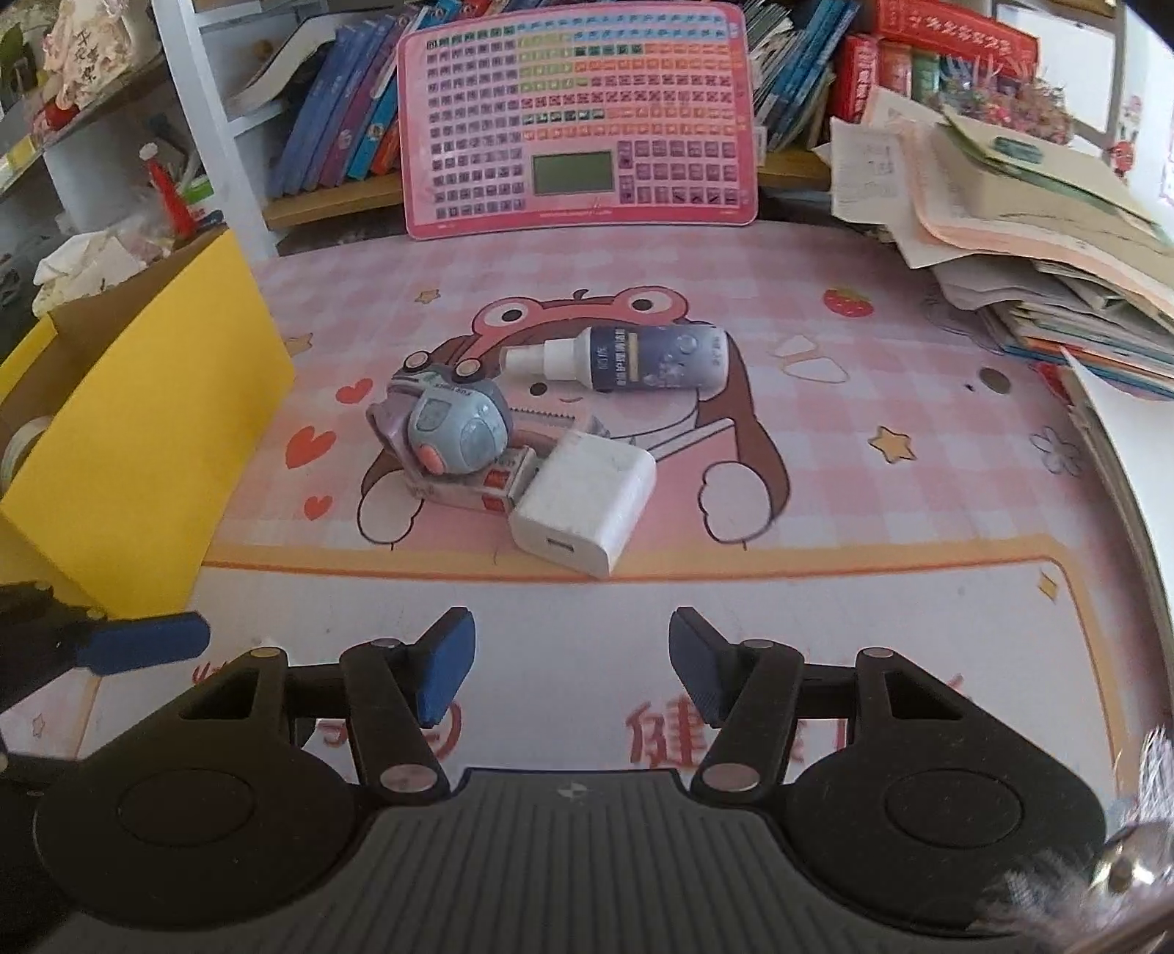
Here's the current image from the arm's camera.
Which one, the dark-labelled spray bottle @ (639, 360) or the blue-grey toy @ (456, 430), is not the rightmost of the two? Format: JSON
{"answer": "the blue-grey toy"}
Sweeping your eyes right to left across the picture, which one do you see second, the blue-grey toy @ (456, 430) or the dark-labelled spray bottle @ (639, 360)? Format: JSON
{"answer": "the blue-grey toy"}
